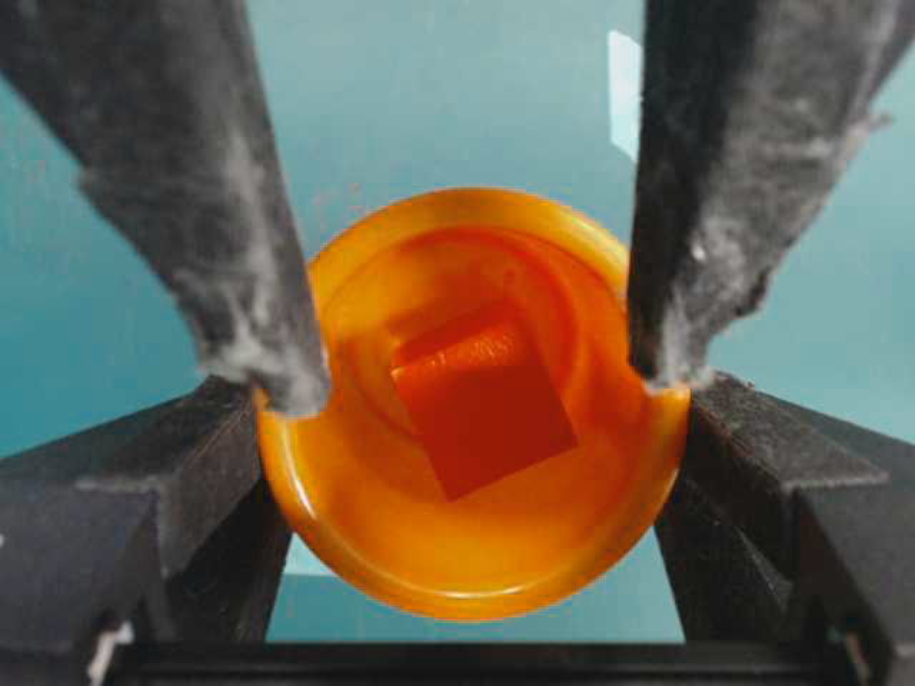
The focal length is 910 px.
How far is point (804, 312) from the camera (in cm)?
26.5
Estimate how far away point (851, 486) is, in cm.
9.3
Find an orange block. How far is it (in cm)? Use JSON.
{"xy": [483, 408], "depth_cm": 11.4}
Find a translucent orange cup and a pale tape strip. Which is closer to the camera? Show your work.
Translucent orange cup: pixel (472, 572), depth ~ 11.9 cm
Pale tape strip: pixel (624, 93), depth ~ 26.4 cm
Depths: 11.9 < 26.4
Answer: translucent orange cup
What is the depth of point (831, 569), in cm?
8.7
